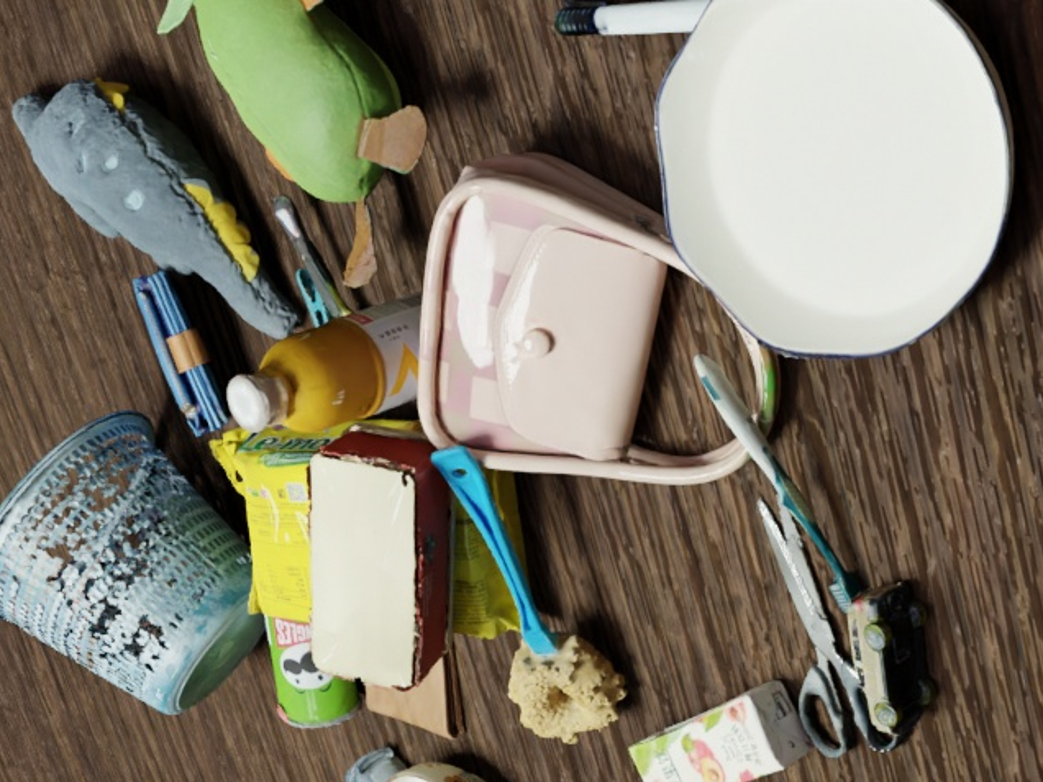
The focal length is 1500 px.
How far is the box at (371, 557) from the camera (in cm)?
101.9
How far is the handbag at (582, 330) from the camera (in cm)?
93.0
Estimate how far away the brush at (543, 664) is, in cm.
102.9
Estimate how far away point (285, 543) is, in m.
1.067
